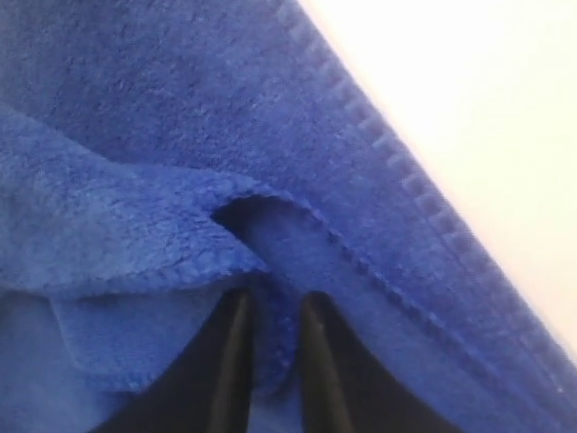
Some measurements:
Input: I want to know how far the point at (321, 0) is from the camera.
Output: 10.1 cm
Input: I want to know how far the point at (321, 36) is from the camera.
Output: 10.2 cm
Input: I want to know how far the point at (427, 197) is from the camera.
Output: 10.3 cm
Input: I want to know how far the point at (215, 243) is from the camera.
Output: 10.6 cm
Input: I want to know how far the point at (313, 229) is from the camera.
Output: 11.2 cm
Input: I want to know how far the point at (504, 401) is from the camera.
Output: 10.8 cm
